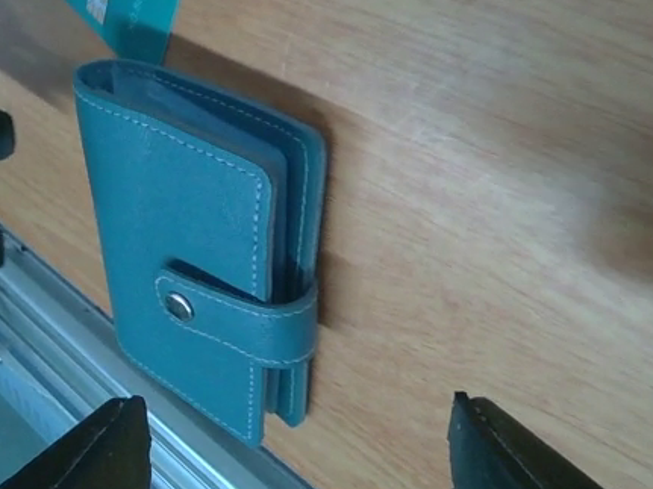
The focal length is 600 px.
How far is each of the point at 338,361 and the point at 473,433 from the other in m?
0.085

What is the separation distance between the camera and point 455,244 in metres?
0.129

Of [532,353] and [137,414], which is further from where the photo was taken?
[532,353]

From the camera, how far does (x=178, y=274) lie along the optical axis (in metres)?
0.158

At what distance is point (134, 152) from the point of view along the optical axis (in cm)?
14.8

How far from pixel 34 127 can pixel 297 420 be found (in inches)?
5.77

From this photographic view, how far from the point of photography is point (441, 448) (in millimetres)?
162

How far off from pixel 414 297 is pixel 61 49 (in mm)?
138

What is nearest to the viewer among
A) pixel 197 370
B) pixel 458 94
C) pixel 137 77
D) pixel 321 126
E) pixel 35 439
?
pixel 458 94

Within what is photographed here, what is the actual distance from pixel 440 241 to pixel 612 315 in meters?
0.036

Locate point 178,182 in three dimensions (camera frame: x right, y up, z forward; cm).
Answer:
(-3.6, 1.5, 14.4)

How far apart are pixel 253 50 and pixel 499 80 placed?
0.059 m

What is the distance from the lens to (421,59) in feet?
0.374

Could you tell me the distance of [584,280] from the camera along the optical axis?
0.116 meters

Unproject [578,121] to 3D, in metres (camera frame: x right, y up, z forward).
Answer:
(0.043, 0.021, 0.103)

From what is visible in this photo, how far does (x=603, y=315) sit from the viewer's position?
117 millimetres

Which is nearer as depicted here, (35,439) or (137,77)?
(137,77)

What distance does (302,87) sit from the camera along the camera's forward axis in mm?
135

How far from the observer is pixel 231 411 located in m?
0.184

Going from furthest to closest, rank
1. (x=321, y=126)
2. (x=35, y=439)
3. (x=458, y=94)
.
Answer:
(x=35, y=439)
(x=321, y=126)
(x=458, y=94)

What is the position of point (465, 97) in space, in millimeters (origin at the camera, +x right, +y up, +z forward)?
(26, 28, 113)

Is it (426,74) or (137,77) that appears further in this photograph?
(137,77)

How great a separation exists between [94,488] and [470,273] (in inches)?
3.36
